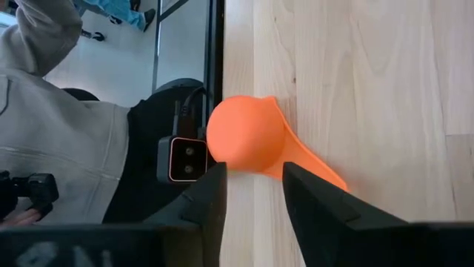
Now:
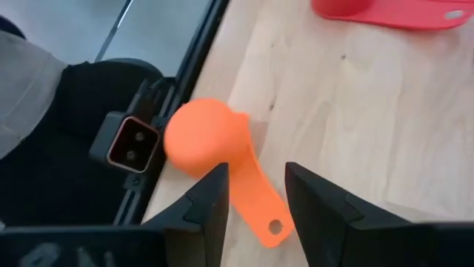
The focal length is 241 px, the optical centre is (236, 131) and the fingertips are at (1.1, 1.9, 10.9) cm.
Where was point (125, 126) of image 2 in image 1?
[174, 147]
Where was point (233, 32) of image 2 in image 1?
[237, 21]
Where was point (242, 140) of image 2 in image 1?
[276, 122]
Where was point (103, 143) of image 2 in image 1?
[163, 167]
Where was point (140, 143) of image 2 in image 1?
[193, 156]
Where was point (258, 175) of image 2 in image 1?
[302, 151]
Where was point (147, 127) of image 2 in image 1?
[193, 140]
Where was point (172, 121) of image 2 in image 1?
[208, 127]
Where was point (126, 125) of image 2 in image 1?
[174, 146]
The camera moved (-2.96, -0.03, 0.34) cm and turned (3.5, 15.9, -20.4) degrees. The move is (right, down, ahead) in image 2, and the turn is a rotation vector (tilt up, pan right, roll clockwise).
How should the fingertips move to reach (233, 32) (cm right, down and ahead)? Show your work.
In image 1: (237, 21)
Lens distortion: small
With the camera's turn undone = (237, 21) rotated by (-3.5, -15.9, 20.4) degrees = (207, 32)
Parallax in x = 207 − 233 = -26 px
Pixels from centre = 207 − 236 = -29 px
Depth = (focal length × move right − pixels from centre × move ahead) / parallax = (241 × (-2.96) − (-29) × 0.34) / (-26) = (-713.36 − (-9.86)) / (-26) = -703.5 / (-26) = 27.1 cm
Right of the camera = (x − centre x) × depth / focal length = (233 − 236) × 27.1 / 241 = -0.3 cm
Down from the camera = (y − centre y) × depth / focal length = (32 − 131) × 27.1 / 241 = -11.1 cm
From the fingertips = (right, down, depth) − fingertips = (-0.3, -11.1, 27.1) − (1.1, 1.9, 10.9) = (-1.4, -13.0, 16.2) cm
Between the fingers? no
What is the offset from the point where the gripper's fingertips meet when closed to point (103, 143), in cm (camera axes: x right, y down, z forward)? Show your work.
In image 1: (163, 167)
Lens distortion: small
With the camera's turn undone = (163, 167) rotated by (-3.5, -15.9, 20.4) degrees = (69, 143)
Parallax in x = 69 − 103 = -34 px
Pixels from centre = 69 − 236 = -167 px
Depth = (focal length × move right − pixels from centre × move ahead) / parallax = (241 × (-2.96) − (-167) × 0.34) / (-34) = (-713.36 − (-56.78)) / (-34) = -656.58 / (-34) = 19.3 cm
Right of the camera ≈ -10.8 cm
Down from the camera ≈ 1.0 cm
From the fingertips = (right, down, depth) − fingertips = (-10.8, 1.0, 19.3) − (1.1, 1.9, 10.9) = (-11.9, -0.9, 8.4) cm
Between the fingers? no
